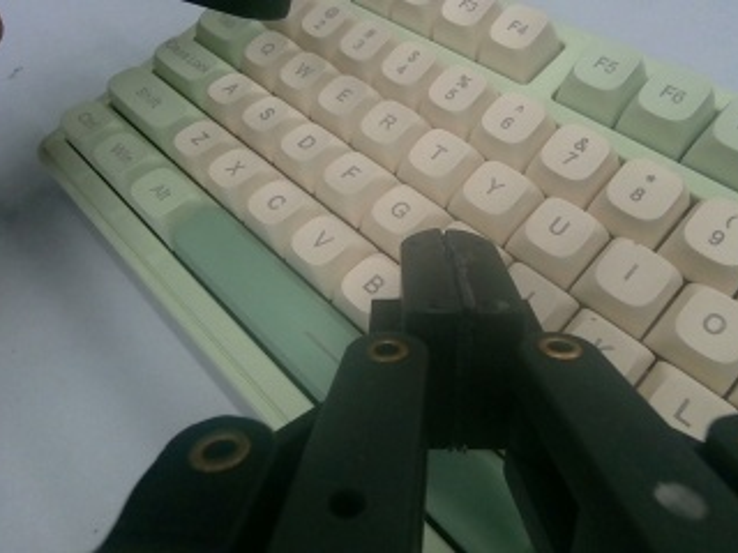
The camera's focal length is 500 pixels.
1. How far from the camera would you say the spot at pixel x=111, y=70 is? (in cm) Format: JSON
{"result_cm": 22.9}
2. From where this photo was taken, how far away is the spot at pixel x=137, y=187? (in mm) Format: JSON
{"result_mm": 148}
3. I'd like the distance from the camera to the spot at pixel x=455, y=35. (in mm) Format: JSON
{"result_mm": 150}
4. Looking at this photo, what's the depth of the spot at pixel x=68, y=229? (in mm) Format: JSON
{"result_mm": 184}
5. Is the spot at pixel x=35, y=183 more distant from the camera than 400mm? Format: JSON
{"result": false}
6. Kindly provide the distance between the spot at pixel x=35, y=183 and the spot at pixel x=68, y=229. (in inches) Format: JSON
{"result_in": 1.3}
